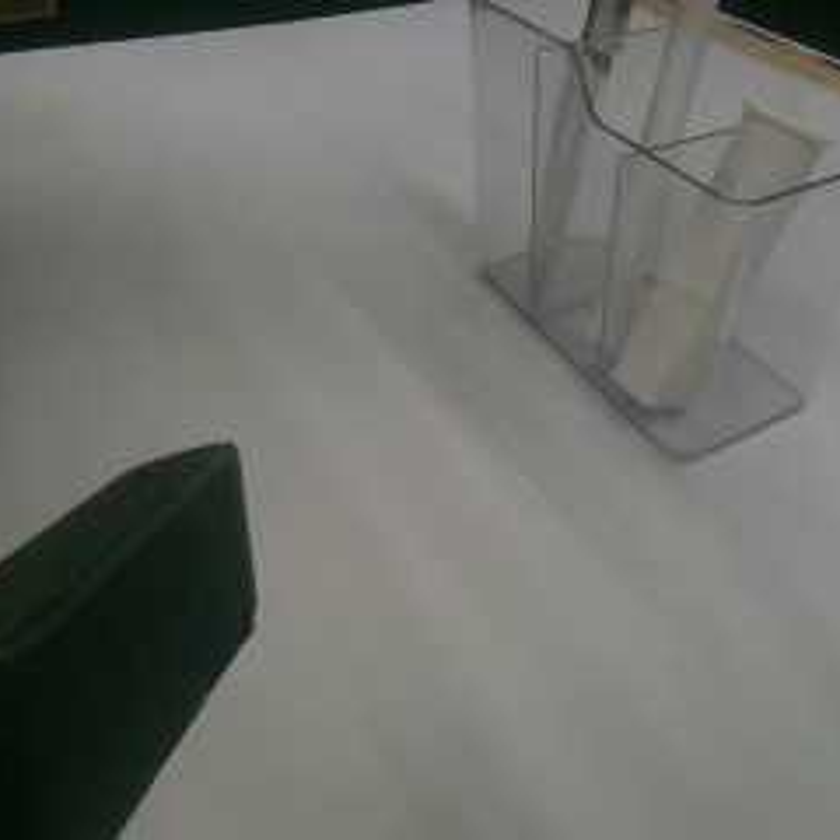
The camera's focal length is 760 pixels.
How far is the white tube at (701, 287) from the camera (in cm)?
21.7
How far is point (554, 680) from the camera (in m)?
0.179
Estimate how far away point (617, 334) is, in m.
0.229
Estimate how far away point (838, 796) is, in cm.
16.1
